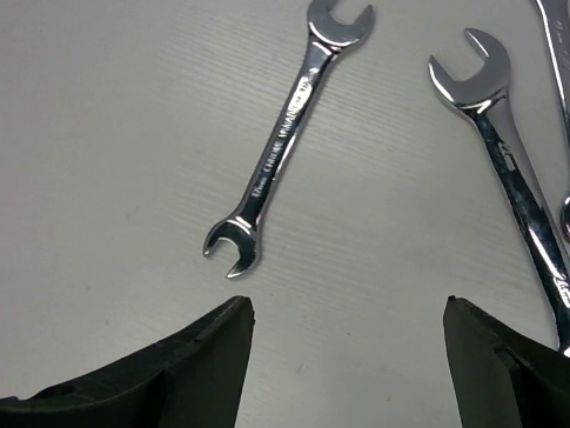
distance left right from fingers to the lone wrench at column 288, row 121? Roughly 35 mm left.
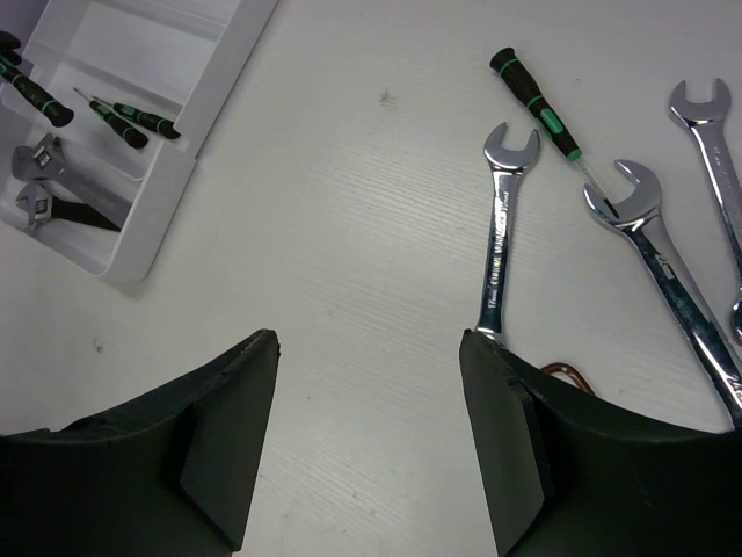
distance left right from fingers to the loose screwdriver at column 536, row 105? Roughly 115 mm right.
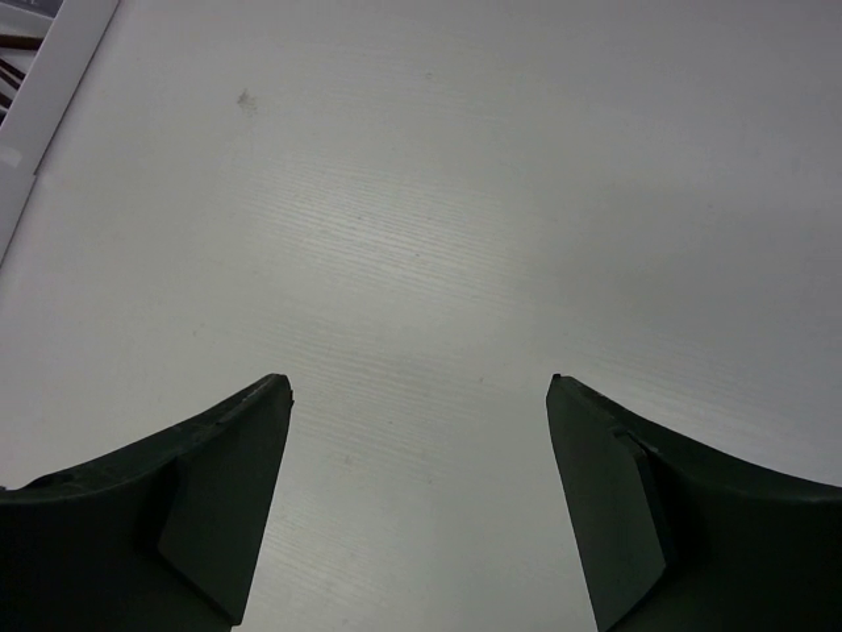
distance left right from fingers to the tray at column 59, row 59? Roughly 282 mm left.
